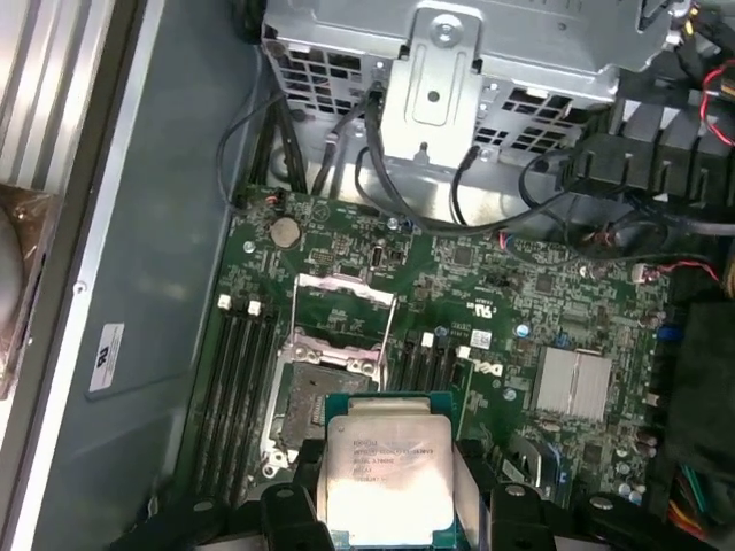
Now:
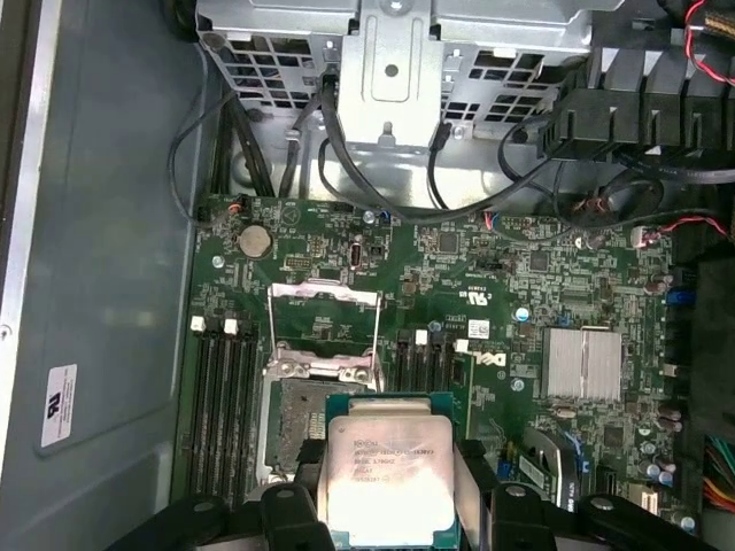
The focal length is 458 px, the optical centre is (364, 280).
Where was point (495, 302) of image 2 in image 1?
[499, 316]
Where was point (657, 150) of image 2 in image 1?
[664, 197]
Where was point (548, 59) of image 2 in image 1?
[575, 102]
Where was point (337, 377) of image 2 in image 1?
[345, 366]
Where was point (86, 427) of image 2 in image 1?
[124, 380]
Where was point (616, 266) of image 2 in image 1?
[615, 297]
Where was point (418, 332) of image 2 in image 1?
[425, 334]
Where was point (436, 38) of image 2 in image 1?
[477, 72]
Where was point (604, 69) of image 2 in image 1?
[625, 118]
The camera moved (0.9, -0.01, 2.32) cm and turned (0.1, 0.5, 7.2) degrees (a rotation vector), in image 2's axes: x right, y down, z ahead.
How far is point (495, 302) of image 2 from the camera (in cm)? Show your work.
Same point in image 1: (499, 316)
Lens distortion: small
Corrected for the turn = (499, 316) rotated by (-0.1, -0.5, -7.2) degrees = (498, 300)
Parallax in x = 498 − 495 = 3 px, too small to triangulate
Depth by eye ≈ 28.7 cm
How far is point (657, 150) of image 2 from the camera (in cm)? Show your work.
Same point in image 1: (664, 197)
Lens distortion: small
Corrected for the turn = (664, 197) rotated by (-0.1, -0.5, -7.2) degrees = (646, 162)
Parallax in y = 162 − 150 = 12 px
Pixels from centre = 162 − 280 = -118 px
Depth = (focal length × move down − pixels from centre × move ahead) ÷ parallax = (458 × (-0.01) − (-118) × 2.32) ÷ 12 = (-4.58 − (-273.76)) ÷ 12 = 269.18 ÷ 12 = 22.4 cm
